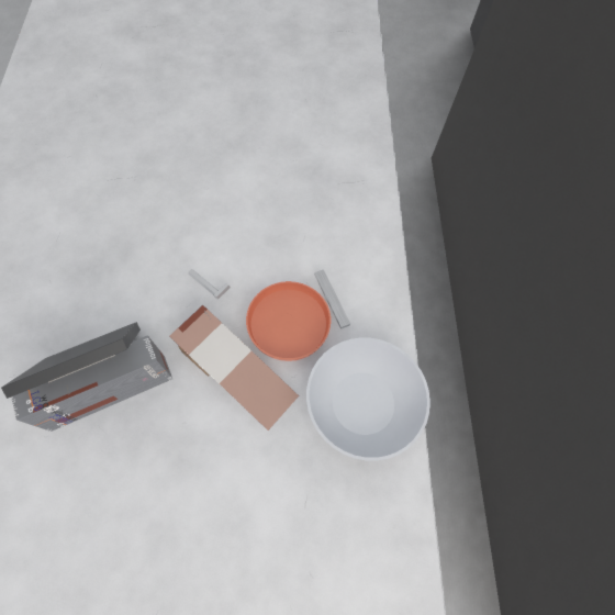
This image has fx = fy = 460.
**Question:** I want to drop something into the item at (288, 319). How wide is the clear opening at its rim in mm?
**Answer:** 97

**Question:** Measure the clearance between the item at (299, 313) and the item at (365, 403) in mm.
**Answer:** 21

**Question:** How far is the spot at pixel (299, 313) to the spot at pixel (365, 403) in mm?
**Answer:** 133

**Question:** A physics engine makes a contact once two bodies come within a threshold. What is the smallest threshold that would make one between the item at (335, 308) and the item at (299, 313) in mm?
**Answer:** 8

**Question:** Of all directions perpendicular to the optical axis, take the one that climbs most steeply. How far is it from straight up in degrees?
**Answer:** 66

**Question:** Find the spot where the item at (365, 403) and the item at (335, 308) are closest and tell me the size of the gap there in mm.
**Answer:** 39

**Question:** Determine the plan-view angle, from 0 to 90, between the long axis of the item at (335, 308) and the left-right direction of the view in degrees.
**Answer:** 67

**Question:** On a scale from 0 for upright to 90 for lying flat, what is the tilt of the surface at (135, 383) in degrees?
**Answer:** 0

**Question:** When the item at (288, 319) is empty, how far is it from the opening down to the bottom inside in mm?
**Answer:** 13

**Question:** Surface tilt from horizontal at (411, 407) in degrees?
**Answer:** 50

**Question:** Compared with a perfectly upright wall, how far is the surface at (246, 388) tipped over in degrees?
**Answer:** 77

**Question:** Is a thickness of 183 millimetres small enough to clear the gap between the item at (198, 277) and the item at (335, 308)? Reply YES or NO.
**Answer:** NO

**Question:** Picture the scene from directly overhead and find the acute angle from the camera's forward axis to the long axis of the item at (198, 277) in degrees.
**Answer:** 54

